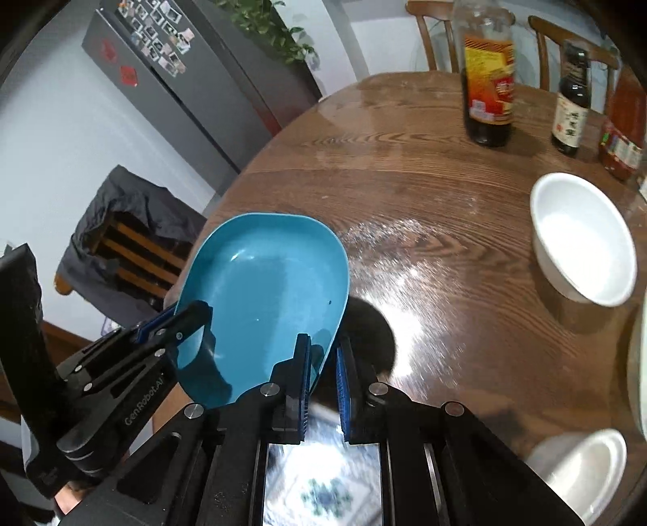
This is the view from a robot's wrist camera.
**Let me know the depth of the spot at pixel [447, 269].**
about 7in

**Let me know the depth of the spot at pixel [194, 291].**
about 7in

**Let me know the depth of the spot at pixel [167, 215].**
about 28in

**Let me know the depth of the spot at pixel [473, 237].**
about 7in

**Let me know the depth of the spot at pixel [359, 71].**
about 36in

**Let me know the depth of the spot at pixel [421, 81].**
about 13in

